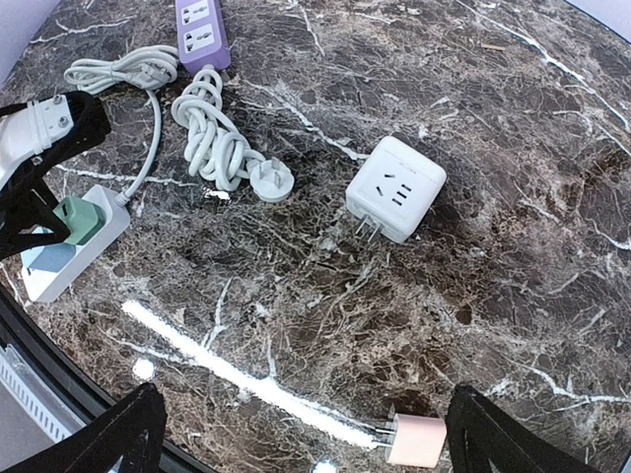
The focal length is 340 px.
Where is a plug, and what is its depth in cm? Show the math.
Position in the image: (390, 194)
Endpoints: (358, 172), (423, 216)
Span in pixels = sqrt((423 - 358)^2 + (216 - 172)^2) = 78 px
True span: about 5.5 cm
Distance = focal length * true span / span in pixels = 340 * 5.5 / 78 = 24.0 cm
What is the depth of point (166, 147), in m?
0.326
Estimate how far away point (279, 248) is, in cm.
29.3
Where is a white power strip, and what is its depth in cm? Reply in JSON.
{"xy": [44, 285], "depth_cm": 28.8}
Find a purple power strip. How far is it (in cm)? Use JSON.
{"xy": [202, 39], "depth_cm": 30.8}
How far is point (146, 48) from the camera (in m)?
0.303
